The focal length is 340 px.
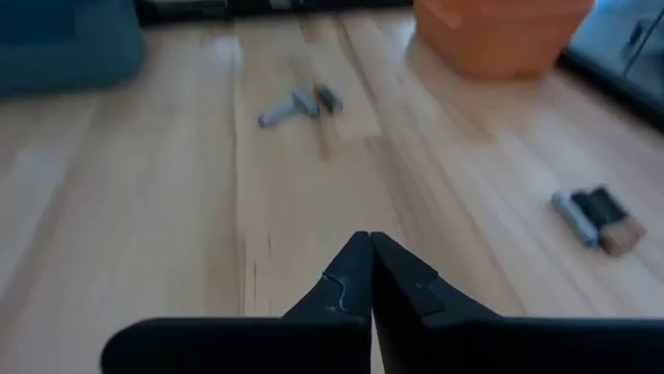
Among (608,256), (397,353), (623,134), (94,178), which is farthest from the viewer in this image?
(623,134)

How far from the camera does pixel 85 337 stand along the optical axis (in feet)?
0.603

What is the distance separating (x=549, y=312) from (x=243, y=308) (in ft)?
0.583

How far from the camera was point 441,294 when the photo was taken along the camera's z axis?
6.6cm

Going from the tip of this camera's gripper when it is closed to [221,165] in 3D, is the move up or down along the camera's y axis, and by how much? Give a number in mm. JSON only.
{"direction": "up", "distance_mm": 38}

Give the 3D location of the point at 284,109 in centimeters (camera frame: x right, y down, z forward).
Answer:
(-4.8, -7.7, 32.6)

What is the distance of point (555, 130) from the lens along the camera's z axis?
1.034ft

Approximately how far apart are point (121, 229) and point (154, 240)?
28mm

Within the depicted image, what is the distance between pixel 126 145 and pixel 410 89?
0.283 metres

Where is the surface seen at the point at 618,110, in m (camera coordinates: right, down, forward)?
(0.288, -0.080, 0.339)

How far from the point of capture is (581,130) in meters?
0.315

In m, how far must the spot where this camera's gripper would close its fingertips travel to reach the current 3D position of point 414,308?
0.048

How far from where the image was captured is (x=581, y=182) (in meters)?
0.268

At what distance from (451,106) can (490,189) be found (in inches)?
4.58

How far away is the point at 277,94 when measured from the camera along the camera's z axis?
1.170 ft

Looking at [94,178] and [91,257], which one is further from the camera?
[94,178]

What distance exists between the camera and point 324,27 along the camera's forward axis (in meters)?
0.483

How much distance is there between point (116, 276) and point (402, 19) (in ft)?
1.611

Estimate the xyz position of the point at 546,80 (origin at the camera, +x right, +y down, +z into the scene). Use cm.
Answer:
(24.0, -12.4, 38.0)

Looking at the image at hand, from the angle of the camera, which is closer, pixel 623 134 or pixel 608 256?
pixel 608 256

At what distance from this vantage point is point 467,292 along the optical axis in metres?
0.203

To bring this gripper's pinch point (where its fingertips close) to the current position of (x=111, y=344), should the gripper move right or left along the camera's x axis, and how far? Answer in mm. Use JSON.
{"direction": "left", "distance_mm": 34}

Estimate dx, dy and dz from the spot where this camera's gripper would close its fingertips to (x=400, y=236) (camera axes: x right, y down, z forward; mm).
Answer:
(35, 13, 122)

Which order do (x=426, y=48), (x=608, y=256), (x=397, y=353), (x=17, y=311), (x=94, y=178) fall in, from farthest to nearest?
1. (x=426, y=48)
2. (x=94, y=178)
3. (x=608, y=256)
4. (x=17, y=311)
5. (x=397, y=353)

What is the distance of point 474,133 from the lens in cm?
31.1

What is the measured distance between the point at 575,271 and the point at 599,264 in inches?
0.74
